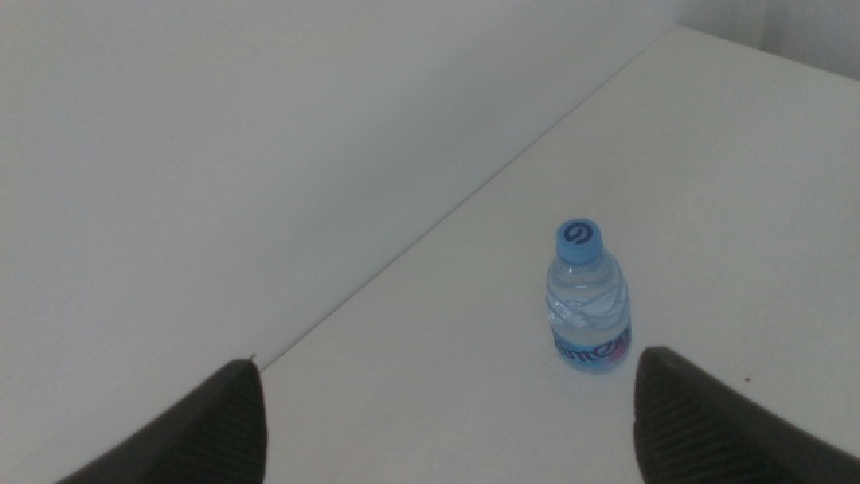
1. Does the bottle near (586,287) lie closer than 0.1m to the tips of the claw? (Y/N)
N
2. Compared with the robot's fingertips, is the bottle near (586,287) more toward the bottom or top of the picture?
The bottle near (586,287) is closer to the top edge than the robot's fingertips.
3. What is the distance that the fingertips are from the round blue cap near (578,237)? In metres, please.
Estimated at 0.322m.
